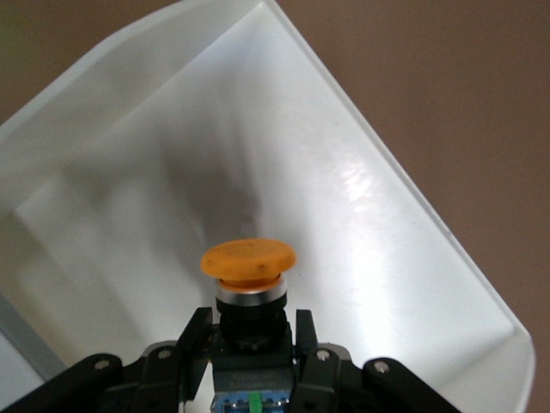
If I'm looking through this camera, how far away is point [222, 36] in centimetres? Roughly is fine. 18 centimetres.
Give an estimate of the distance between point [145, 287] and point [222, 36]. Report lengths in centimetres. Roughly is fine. 15 centimetres.
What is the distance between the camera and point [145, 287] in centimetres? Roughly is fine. 20 centimetres.
